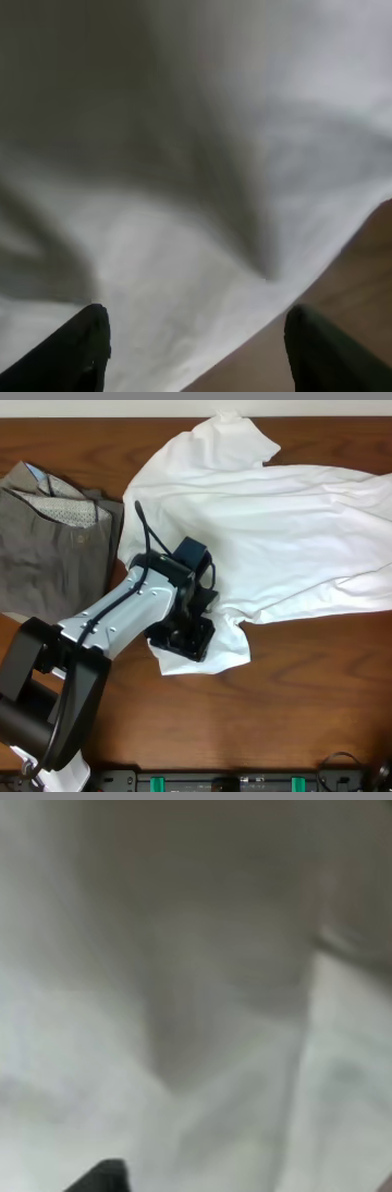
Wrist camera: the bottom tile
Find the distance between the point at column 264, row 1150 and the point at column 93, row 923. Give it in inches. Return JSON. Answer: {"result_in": 2.1}
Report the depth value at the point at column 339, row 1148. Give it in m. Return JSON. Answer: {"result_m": 0.120}
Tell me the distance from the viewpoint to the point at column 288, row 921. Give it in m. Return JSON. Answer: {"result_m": 0.102}
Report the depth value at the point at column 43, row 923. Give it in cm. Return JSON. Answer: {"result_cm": 12.0}
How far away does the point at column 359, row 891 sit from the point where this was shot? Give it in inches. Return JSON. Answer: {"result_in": 3.8}
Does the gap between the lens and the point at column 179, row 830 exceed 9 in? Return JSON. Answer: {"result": false}
